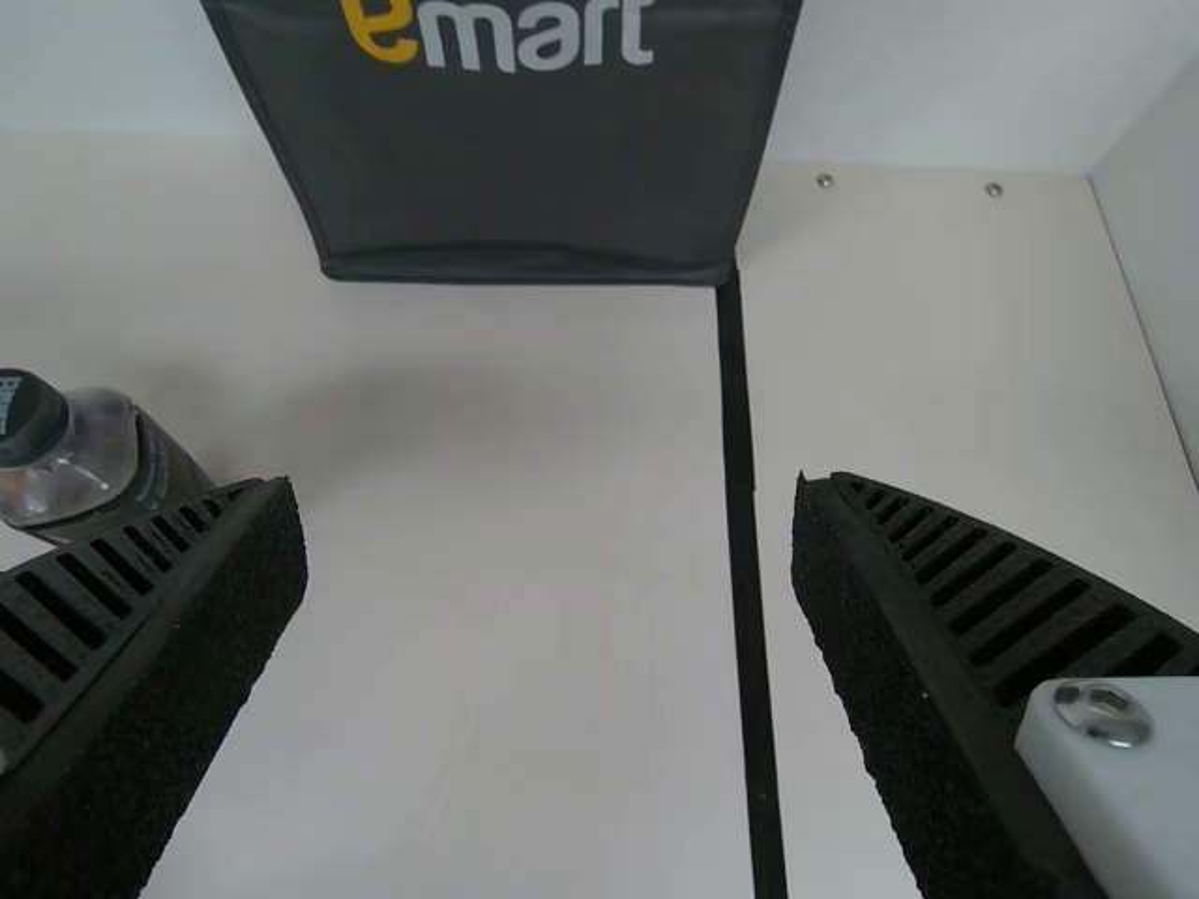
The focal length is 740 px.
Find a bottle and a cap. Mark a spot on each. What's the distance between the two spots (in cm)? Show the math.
Bottle: at (88, 459), depth ≈ 32.8 cm
Cap: at (34, 412), depth ≈ 30.0 cm
Difference across the image ≈ 2.0 cm
Depth difference = 32.8 - 30.0 = 2.8 cm
Total distance = √(difference across the image² + depth difference²) = √(2.0² + 2.8²) = 3.4 cm
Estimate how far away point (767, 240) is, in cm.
56.4
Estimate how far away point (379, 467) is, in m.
0.470
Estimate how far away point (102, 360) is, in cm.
49.5
